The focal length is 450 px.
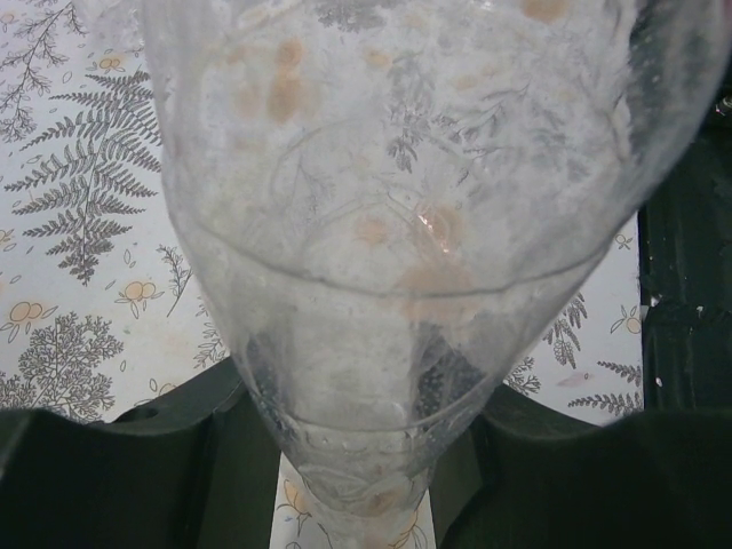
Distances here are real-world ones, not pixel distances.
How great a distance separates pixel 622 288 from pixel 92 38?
0.387m

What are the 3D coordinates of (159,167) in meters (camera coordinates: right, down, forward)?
(-0.121, -0.068, 0.274)

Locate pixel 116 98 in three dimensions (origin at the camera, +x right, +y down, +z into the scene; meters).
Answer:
(-0.160, -0.120, 0.296)

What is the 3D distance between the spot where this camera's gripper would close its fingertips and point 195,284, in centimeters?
12.7

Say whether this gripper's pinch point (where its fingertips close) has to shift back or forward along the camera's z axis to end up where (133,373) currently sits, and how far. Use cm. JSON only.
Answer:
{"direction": "forward", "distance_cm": 7.4}

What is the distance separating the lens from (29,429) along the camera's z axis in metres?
0.036

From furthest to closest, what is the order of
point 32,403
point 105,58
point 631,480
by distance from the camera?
1. point 105,58
2. point 32,403
3. point 631,480

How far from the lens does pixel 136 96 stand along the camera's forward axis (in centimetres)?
29.6

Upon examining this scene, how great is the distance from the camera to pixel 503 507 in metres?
0.060

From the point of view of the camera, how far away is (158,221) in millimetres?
258

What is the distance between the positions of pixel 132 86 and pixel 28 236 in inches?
4.76

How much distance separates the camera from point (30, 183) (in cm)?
26.8

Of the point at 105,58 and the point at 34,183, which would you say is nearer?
the point at 34,183

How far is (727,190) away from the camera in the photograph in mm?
273

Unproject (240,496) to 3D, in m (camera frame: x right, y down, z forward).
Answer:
(-0.022, 0.042, 0.085)

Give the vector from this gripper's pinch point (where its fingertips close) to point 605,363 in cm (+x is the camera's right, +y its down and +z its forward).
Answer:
(12.8, 2.5, 7.8)

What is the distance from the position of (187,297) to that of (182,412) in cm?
17.6

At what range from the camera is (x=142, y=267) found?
24.7 cm

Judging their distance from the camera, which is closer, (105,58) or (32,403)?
(32,403)

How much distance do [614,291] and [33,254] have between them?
32.3 cm

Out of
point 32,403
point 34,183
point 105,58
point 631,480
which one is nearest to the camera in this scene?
point 631,480

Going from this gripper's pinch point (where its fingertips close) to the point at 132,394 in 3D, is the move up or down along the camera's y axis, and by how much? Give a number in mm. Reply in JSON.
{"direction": "down", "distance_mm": 39}

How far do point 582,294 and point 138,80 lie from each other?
0.312m

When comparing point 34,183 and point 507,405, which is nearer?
point 507,405

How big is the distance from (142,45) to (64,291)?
188mm

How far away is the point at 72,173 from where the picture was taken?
0.271m

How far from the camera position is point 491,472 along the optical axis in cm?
6.1
